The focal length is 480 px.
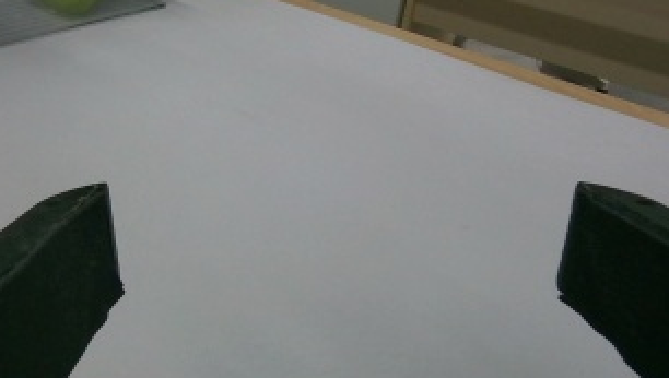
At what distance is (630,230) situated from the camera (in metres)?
0.084

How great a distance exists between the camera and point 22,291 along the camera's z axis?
2.47 inches

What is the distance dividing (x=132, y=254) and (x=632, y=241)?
7.07 inches

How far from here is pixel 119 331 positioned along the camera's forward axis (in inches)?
6.68

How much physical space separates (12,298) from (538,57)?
154.3 cm

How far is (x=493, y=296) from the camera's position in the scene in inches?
8.40

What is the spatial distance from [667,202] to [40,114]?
37.6 centimetres

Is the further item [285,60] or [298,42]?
[298,42]

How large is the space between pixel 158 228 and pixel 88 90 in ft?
0.477

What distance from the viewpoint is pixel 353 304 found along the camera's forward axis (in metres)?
0.197

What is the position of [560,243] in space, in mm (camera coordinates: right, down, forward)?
(113, 27, 249)

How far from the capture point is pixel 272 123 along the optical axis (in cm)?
30.0

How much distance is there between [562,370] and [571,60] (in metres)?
1.382

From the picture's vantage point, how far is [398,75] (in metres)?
0.389

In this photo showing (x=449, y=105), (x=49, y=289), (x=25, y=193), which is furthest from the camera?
(x=449, y=105)

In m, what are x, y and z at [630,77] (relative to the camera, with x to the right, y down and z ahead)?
(0.785, -0.299, 1.316)

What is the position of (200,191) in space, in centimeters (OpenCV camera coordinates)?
(-6.9, 0.1, 23.8)

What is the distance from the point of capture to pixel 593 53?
133.0 cm

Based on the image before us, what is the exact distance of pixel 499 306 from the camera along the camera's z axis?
0.685ft

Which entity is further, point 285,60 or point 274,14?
point 274,14

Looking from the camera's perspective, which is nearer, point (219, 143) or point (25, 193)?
point (25, 193)

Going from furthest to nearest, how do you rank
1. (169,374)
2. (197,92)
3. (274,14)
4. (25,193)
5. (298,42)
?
1. (274,14)
2. (298,42)
3. (197,92)
4. (25,193)
5. (169,374)

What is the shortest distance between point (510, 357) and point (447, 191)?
103mm
